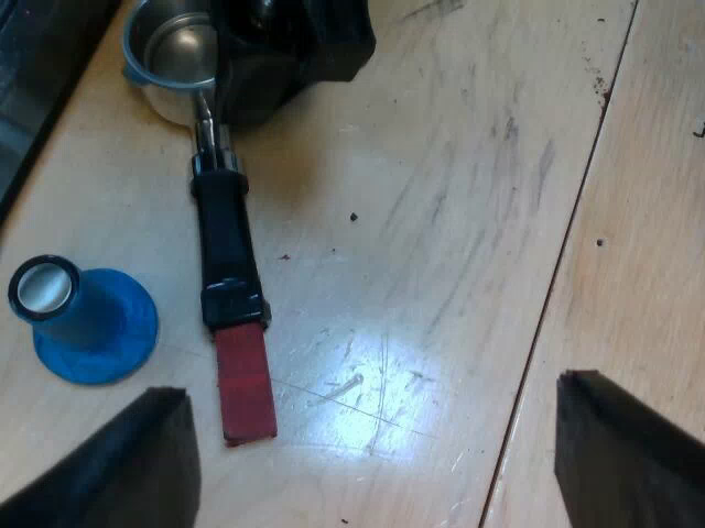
> If the image is cropped to the columns between its left edge and the black handle's center, is the blue tamper's center inside the crop?
yes
> If a pointer moved straight across the picture from left to right, would it pass the blue tamper before the black handle?
yes
